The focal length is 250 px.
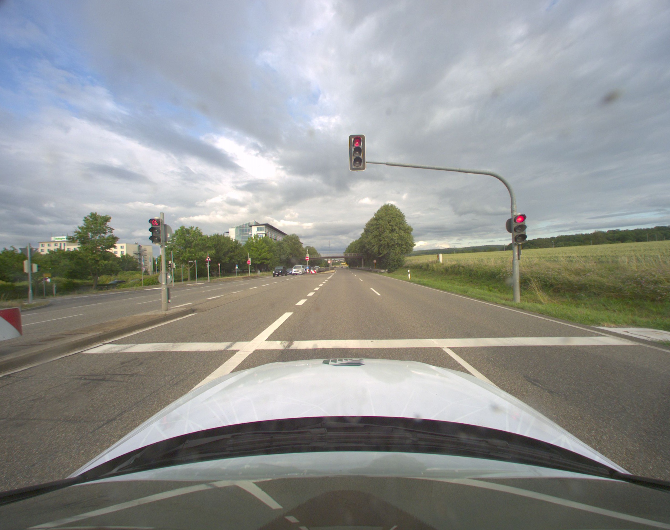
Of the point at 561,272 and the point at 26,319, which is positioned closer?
the point at 26,319

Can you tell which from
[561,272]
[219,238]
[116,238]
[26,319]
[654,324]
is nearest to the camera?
[26,319]

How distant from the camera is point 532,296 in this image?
33.9 ft

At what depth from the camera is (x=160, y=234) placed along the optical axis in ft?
27.0

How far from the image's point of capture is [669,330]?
5.65 m

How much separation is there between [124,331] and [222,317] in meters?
2.28

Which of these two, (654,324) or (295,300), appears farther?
(295,300)

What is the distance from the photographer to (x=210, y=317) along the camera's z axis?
773cm

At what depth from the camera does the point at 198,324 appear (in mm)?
6762

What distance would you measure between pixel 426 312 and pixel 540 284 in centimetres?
856

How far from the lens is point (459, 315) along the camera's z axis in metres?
7.40

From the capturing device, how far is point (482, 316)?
7.19 metres

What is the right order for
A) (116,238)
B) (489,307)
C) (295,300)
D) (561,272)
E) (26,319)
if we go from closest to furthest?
(26,319), (489,307), (295,300), (561,272), (116,238)

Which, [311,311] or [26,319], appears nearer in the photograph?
[26,319]

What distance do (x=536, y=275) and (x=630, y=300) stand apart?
4353 millimetres

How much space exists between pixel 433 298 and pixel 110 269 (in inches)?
2084

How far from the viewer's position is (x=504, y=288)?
48.5ft

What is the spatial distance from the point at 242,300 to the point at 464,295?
34.7 ft

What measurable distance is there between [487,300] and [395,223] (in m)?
38.7

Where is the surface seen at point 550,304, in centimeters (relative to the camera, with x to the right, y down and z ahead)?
(781, 150, 928)

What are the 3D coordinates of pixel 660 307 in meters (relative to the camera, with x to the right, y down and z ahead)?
(9.78, 1.31, 7.65)

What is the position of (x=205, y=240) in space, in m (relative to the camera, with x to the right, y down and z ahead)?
(-26.14, -4.35, 48.66)

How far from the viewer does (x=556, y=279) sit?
38.6 ft
